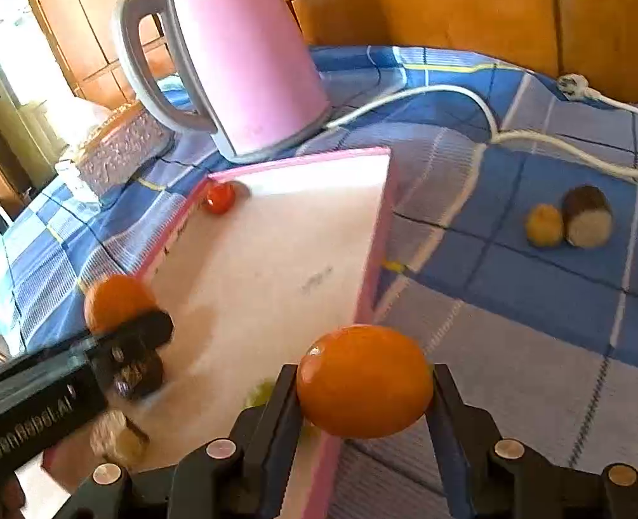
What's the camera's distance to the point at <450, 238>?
about 25.3 centimeters

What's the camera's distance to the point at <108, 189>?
about 51.1 centimeters

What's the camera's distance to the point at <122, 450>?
about 18.7 centimeters

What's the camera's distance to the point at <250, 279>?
about 28.1 centimeters

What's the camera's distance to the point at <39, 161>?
about 304.5 centimeters

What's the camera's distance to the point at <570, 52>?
about 32.1 centimeters

